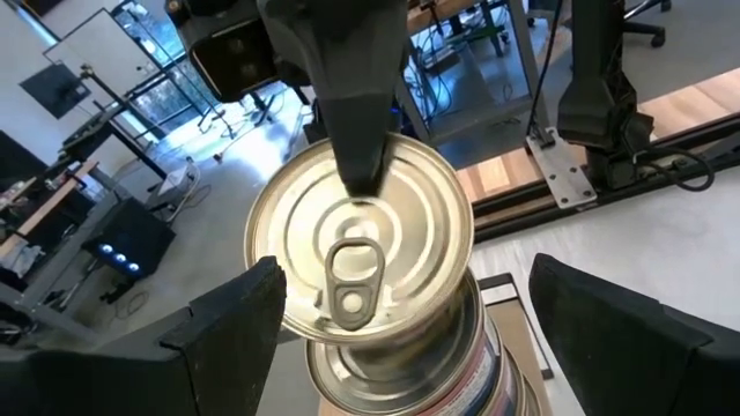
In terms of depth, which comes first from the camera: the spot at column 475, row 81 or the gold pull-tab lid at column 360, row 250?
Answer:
The gold pull-tab lid at column 360, row 250
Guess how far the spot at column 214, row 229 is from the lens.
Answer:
2.86 m
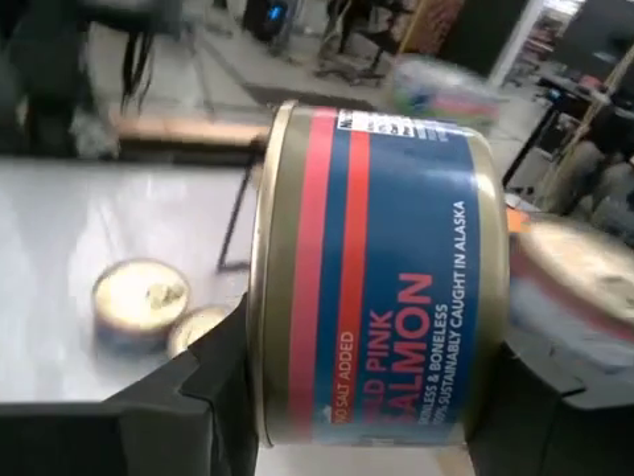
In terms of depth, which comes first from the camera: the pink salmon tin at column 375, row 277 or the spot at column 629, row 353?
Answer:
The pink salmon tin at column 375, row 277
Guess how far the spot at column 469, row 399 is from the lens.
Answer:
0.08 m
